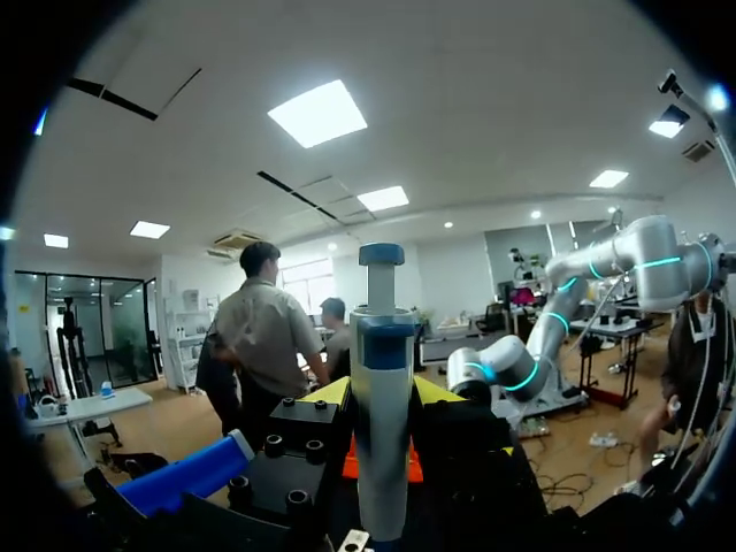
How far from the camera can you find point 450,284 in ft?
16.902

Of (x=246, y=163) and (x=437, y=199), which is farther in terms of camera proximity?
(x=437, y=199)

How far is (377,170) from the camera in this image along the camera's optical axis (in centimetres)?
248.3

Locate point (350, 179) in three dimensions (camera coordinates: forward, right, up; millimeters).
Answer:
(2615, -342, 1244)

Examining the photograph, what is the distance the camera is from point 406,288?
5.324 metres

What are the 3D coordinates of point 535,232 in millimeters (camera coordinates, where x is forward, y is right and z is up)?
(4814, 3654, 1293)

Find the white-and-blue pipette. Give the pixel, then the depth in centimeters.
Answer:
(383, 437), 7.9 centimeters

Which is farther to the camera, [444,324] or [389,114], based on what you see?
[444,324]

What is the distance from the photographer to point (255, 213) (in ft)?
9.636

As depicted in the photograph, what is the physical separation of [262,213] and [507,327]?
4664 millimetres

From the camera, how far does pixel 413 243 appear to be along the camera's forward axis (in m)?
5.339

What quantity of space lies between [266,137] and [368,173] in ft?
4.070

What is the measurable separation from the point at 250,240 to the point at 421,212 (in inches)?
118.18

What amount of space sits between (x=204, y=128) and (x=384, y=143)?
1.609 m

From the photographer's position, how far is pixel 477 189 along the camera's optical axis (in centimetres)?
310.1

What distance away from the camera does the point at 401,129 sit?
1800 mm

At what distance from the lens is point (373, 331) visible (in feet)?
0.261
